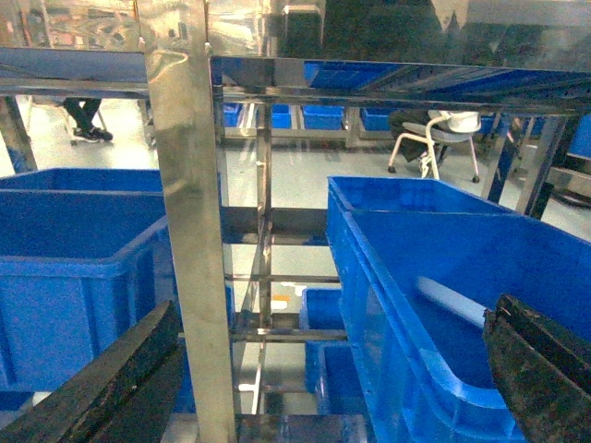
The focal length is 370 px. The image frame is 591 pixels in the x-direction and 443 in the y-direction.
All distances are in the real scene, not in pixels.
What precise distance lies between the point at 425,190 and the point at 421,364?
846 mm

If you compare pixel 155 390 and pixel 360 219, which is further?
pixel 360 219

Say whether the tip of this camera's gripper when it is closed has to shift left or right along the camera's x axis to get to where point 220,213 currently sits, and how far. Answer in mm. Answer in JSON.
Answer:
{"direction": "left", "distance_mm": 67}

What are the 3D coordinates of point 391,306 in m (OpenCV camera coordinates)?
(0.084, 0.074, 0.356)

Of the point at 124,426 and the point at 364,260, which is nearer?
the point at 124,426

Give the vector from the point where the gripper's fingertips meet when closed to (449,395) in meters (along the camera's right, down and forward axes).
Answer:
(0.084, 0.083, 0.135)

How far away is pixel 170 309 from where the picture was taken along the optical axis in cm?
9.8

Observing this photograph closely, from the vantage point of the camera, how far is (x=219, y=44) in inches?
8.02

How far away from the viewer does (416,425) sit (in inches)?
11.33

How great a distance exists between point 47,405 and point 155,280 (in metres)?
0.46

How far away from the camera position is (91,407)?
0.07 meters

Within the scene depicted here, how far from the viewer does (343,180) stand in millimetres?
1047

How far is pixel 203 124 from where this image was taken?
226 millimetres

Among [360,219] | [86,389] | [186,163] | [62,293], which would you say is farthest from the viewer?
[360,219]

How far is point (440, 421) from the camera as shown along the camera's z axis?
9.86 inches

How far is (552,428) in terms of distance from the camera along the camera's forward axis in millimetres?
76

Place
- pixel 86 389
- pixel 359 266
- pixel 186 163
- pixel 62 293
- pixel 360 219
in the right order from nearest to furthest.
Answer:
pixel 86 389 < pixel 186 163 < pixel 62 293 < pixel 359 266 < pixel 360 219

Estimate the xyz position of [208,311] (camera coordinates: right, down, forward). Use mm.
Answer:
(-76, 65, 295)

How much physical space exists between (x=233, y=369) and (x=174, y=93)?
235 millimetres

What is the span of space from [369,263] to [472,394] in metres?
0.23

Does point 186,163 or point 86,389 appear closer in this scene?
point 86,389

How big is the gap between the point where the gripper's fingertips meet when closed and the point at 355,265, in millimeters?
422

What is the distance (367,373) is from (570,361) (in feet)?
1.31

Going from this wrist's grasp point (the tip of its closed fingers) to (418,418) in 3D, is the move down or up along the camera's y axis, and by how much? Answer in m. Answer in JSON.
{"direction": "down", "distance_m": 0.122}

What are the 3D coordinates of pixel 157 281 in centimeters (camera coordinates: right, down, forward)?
(-20.0, 7.1, 50.8)

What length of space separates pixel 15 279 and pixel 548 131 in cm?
111.5

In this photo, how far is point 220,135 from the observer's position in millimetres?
252
